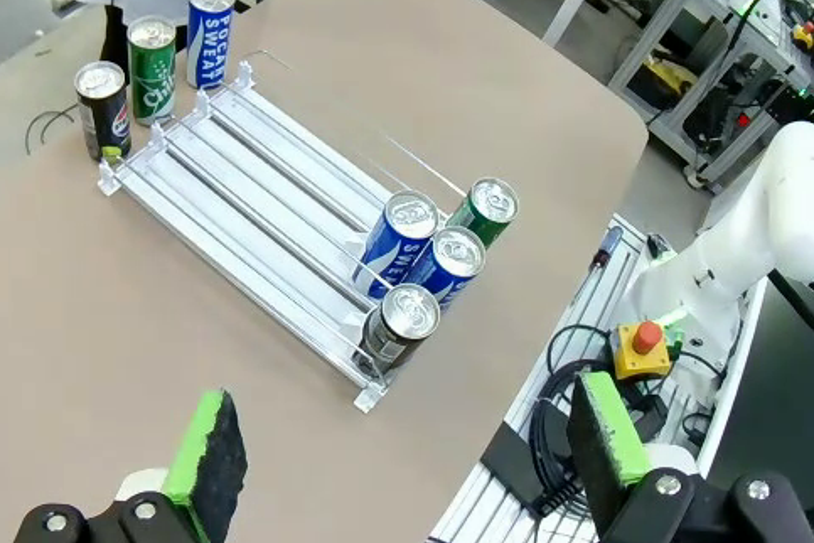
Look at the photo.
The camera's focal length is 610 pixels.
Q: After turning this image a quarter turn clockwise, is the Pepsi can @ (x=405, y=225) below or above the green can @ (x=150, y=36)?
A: Below.
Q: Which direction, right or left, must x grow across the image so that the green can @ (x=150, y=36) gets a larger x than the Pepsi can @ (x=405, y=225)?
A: Left.
